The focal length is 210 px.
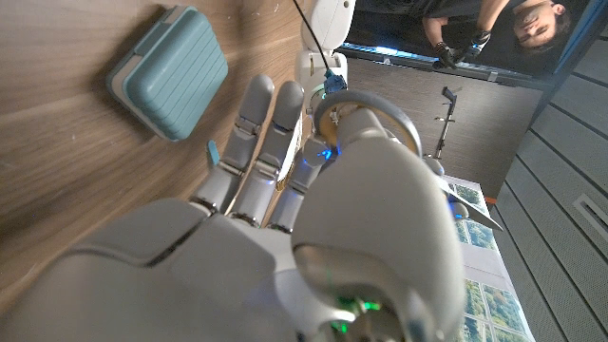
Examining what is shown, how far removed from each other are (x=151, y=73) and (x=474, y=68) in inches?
89.87

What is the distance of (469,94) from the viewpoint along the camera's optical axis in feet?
5.822

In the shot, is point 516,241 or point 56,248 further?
point 516,241

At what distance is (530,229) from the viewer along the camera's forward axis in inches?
60.59

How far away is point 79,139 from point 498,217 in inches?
100.46

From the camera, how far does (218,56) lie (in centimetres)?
24.3

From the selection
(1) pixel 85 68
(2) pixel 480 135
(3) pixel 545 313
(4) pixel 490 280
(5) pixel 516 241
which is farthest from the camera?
(2) pixel 480 135

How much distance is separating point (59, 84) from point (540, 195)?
7.747ft

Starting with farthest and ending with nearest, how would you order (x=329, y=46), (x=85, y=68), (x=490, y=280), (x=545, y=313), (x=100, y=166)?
(x=545, y=313)
(x=490, y=280)
(x=329, y=46)
(x=100, y=166)
(x=85, y=68)

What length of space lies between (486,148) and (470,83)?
1.778 ft

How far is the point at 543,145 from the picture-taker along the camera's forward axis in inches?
65.50

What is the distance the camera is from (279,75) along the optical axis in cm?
51.6

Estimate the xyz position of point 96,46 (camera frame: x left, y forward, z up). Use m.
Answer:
(0.175, 0.174, 0.101)

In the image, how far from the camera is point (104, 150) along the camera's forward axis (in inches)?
7.86

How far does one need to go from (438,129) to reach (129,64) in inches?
86.14

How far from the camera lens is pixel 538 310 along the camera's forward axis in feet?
4.246

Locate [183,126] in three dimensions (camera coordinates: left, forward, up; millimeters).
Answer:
(131, 222, 50)

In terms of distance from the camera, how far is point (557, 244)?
4.333 ft

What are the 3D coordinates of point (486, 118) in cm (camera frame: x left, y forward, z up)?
(-151.5, 178.6, 47.0)

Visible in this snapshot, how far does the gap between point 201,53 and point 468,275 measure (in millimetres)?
906

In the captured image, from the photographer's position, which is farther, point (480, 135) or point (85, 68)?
point (480, 135)

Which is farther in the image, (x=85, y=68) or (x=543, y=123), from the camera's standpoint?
(x=543, y=123)

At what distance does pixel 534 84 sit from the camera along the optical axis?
64.69 inches
